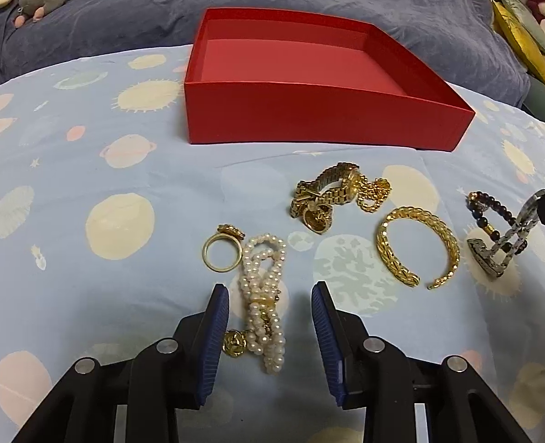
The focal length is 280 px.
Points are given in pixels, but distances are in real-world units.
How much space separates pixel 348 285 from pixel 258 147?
113mm

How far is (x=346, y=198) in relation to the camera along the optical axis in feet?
0.563

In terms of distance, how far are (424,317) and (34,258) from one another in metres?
0.229

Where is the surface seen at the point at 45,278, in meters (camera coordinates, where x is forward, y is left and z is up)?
(0.119, 0.128, -0.032)

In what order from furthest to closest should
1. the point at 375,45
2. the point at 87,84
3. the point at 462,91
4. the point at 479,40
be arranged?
the point at 479,40 > the point at 462,91 > the point at 375,45 > the point at 87,84

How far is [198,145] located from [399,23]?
2.870ft

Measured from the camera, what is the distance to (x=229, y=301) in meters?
0.122

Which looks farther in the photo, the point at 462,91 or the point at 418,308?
the point at 462,91

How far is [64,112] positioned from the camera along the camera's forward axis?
8.22 inches

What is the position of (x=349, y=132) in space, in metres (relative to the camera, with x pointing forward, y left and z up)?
(0.201, -0.058, 0.067)

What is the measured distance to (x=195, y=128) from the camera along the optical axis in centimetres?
18.0

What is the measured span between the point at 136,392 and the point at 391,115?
0.725 feet

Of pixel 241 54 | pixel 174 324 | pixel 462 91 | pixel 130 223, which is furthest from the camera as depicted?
pixel 462 91

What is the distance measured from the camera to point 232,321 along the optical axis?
12.5 centimetres

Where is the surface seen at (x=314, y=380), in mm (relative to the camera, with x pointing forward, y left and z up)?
(111, -19, -71)

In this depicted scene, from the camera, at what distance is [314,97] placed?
0.567 feet

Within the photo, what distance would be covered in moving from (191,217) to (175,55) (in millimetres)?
253

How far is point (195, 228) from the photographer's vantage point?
0.152 meters

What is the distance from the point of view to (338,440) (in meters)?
0.094

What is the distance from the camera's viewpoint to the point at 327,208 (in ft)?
0.541

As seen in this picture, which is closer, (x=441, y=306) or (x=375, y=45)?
(x=441, y=306)

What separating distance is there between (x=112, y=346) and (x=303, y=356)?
0.089 meters
